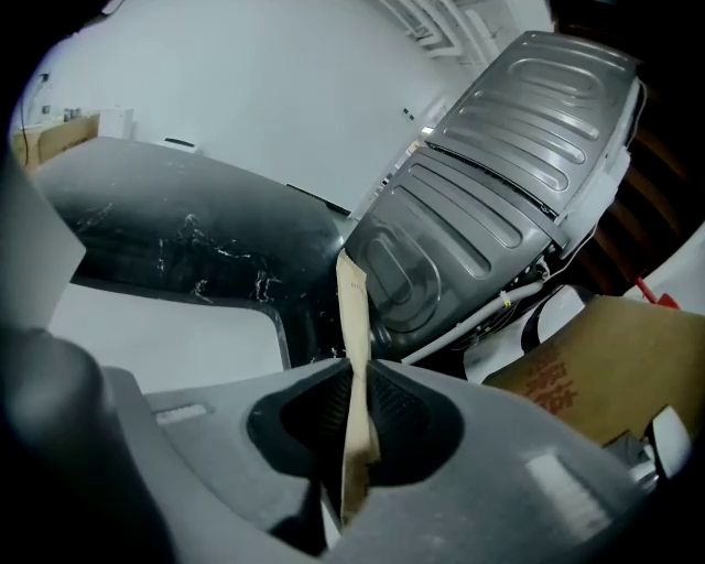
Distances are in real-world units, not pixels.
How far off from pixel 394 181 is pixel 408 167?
0.216 ft

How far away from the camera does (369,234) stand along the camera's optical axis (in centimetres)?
61.1

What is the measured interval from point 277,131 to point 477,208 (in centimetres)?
189.6

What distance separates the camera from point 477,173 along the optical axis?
0.327m

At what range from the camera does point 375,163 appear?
181.9 centimetres

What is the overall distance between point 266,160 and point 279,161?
0.141 meters

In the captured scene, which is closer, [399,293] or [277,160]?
[399,293]

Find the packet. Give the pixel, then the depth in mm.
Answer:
(355, 332), 112 mm

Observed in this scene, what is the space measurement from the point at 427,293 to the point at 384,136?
2.060 metres

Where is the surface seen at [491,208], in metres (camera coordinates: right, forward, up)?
(0.313, 0.305, 0.160)

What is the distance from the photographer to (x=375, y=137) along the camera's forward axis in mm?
1563

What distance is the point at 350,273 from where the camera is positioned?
136 mm

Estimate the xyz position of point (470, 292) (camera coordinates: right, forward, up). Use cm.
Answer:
(26.0, 33.3, -3.2)

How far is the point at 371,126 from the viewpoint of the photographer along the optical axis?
1.455m

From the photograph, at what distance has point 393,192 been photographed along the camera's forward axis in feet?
1.778

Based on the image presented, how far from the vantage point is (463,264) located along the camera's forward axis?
0.353 meters

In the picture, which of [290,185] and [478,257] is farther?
[290,185]

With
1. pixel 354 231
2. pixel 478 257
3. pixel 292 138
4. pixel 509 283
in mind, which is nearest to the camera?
pixel 509 283

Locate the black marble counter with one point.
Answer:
(209, 255)
